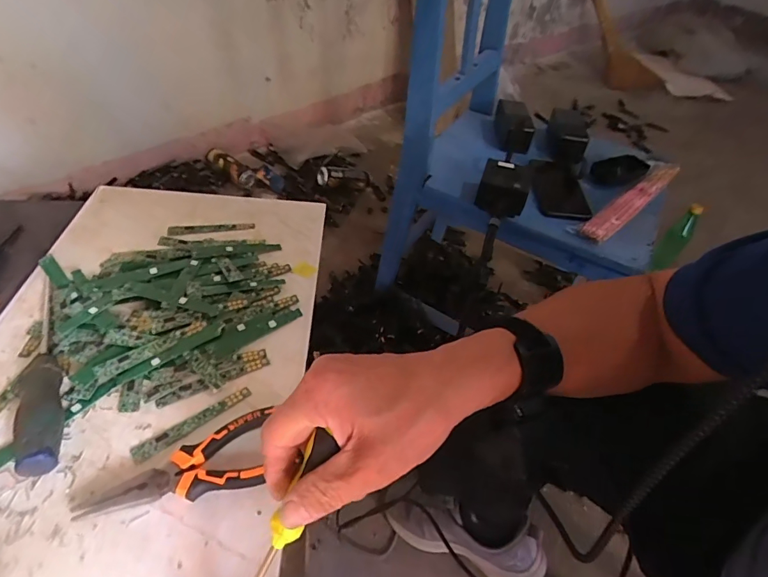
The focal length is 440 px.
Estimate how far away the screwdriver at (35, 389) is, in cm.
37.6
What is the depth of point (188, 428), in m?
0.37
